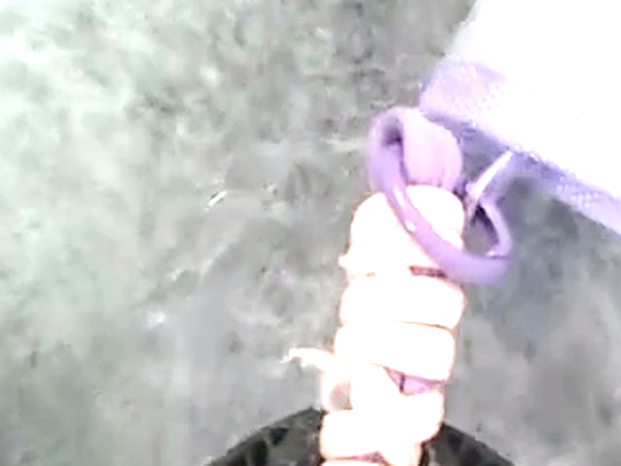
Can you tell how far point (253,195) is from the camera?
16.5 cm.
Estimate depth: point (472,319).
16.1 cm.
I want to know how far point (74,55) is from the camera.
16.7 cm.
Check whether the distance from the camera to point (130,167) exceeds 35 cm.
No.
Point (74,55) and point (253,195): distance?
4.0 cm.
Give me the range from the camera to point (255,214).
16.5 cm.
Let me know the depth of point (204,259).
16.6 cm.
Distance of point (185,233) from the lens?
16.6 cm.
